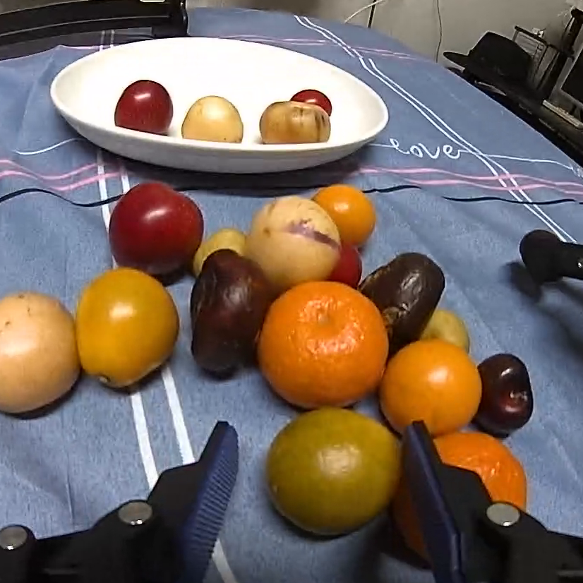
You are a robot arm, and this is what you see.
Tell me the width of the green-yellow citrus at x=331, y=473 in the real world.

3.7 cm

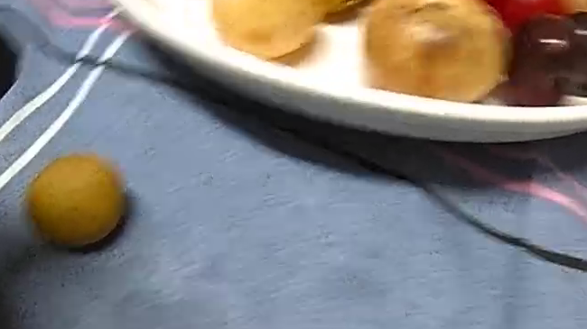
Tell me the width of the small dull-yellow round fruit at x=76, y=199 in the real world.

2.8 cm

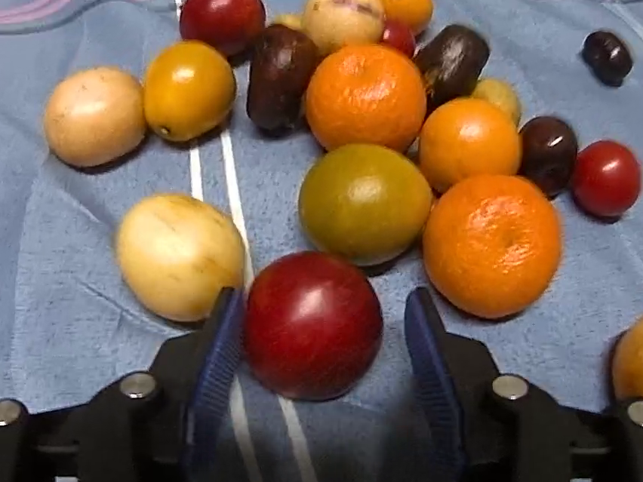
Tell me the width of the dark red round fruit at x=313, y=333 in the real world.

3.5 cm

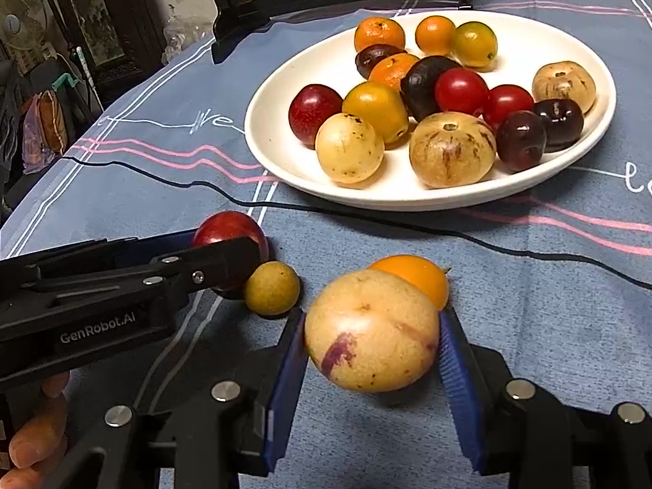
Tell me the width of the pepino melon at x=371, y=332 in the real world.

3.9 cm

